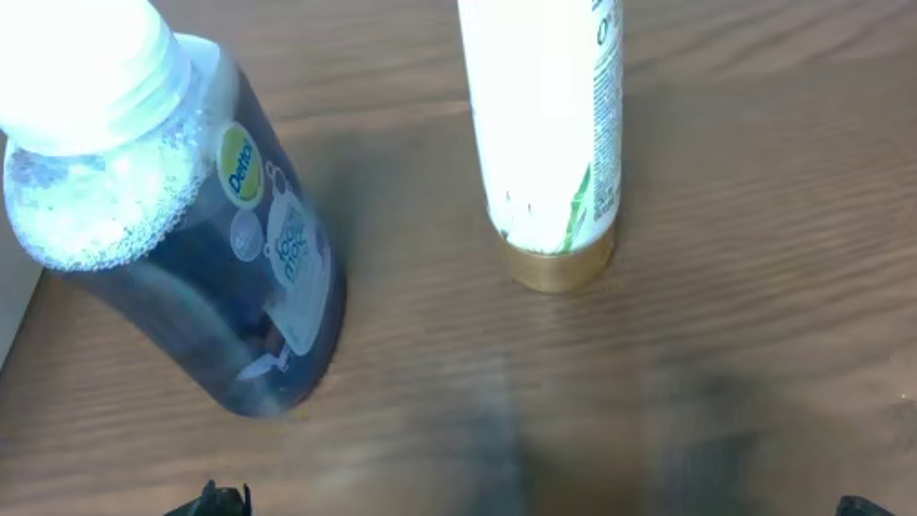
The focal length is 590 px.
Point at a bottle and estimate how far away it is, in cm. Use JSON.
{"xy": [160, 209], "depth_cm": 13.9}
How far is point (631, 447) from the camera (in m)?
0.198
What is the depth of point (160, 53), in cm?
13.3
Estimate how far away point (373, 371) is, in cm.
21.8
